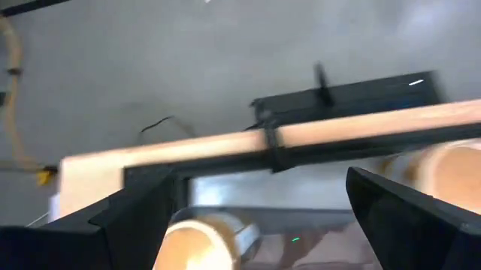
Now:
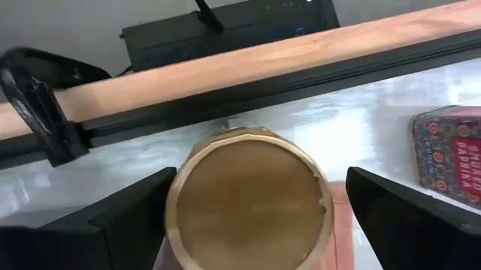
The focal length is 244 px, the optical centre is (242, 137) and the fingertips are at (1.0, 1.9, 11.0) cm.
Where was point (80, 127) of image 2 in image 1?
[291, 150]
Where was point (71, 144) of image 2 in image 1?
[284, 160]
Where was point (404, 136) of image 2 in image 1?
out of view
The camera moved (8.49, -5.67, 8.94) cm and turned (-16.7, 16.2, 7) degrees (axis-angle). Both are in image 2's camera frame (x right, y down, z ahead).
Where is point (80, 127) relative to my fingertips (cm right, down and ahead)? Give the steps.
Same point in image 1: (291, 150)
Lens distortion: small
Without the rotation = (291, 150) rotated by (16.7, -16.2, -7) degrees = (218, 76)
Shift in x = 218 - 80 = 138 px
Pixels from centre = 218 - 242 = -24 px
Depth = (focal length × move right - pixels from centre × move ahead) / shift = (244 × 8.49 - (-24) × 8.94) / 138 = (2071.56 - (-214.56)) / 138 = 2286.12 / 138 = 16.6 cm
Right of the camera = (x - centre x) × depth / focal length = (80 - 242) × 16.6 / 244 = -11.0 cm
Down from the camera = (y - centre y) × depth / focal length = (127 - 137) × 16.6 / 244 = -0.7 cm
From the fingertips = (right, down, depth) - fingertips = (-11.0, -0.7, 16.6) - (1.0, 1.9, 11.0) = (-12.0, -2.6, 5.6) cm
If I closed now, would that point be between the fingertips? no
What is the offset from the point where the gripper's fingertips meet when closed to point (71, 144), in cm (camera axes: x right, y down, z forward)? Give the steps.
Same point in image 1: (284, 160)
Lens distortion: small
Without the rotation = (284, 160) rotated by (16.7, -16.2, -7) degrees = (212, 87)
Shift in x = 212 - 71 = 141 px
Pixels from centre = 212 - 242 = -30 px
Depth = (focal length × move right - pixels from centre × move ahead) / shift = (244 × 8.49 - (-30) × 8.94) / 141 = (2071.56 - (-268.2)) / 141 = 2339.76 / 141 = 16.6 cm
Right of the camera ≈ -11.8 cm
Down from the camera ≈ 0.5 cm
From the fingertips = (right, down, depth) - fingertips = (-11.8, 0.5, 16.6) - (1.0, 1.9, 11.0) = (-12.8, -1.4, 5.6) cm
If I closed now, would that point be between the fingertips? no
